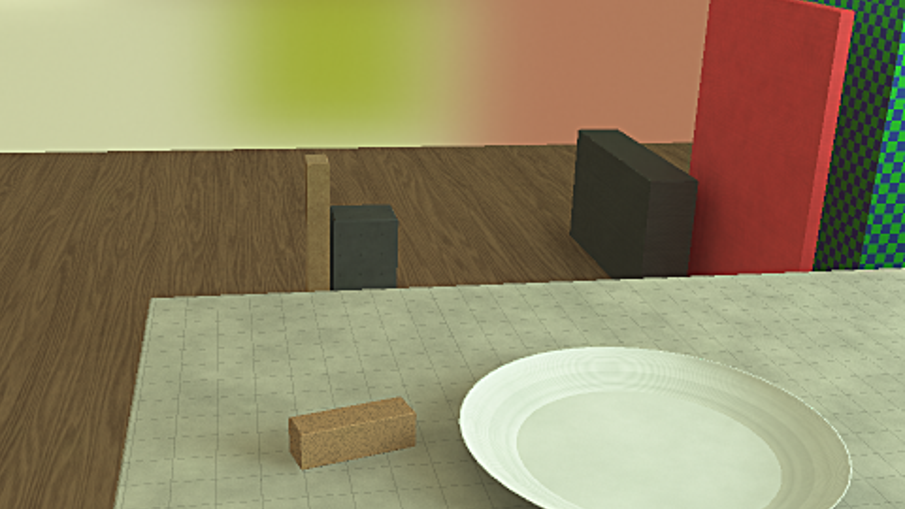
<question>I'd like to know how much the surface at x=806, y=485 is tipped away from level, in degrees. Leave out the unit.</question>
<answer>21</answer>
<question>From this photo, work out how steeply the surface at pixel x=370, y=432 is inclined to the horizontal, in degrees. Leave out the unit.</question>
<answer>89</answer>
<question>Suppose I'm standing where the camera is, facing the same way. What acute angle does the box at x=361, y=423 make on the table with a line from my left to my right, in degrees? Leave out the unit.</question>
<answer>26</answer>
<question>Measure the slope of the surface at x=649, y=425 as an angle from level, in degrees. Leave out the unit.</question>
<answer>0</answer>
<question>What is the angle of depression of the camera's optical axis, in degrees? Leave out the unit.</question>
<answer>20</answer>
